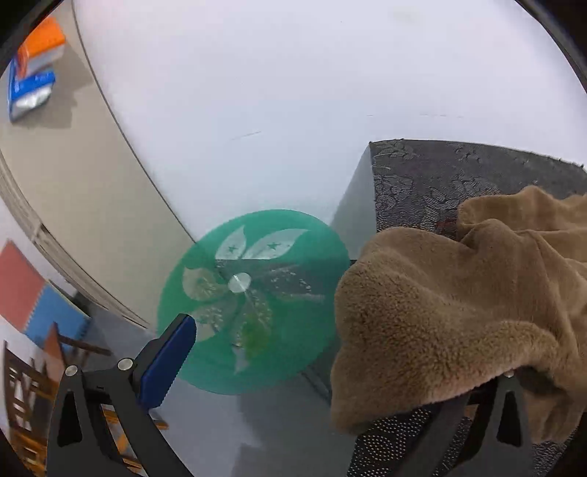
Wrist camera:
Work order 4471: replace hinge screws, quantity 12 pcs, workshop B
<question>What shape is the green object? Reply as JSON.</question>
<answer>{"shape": "round"}</answer>
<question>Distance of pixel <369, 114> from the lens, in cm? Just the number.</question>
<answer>35.4</answer>
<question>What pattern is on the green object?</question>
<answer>It has a flower pattern with pale petals around a white center.</answer>
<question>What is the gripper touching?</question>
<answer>The gripper appears to be touching a brown cloth.</answer>
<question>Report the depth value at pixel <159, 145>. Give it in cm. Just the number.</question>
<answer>48.2</answer>
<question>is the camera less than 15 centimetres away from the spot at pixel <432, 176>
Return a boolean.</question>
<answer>false</answer>
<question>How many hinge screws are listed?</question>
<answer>12 pcs</answer>
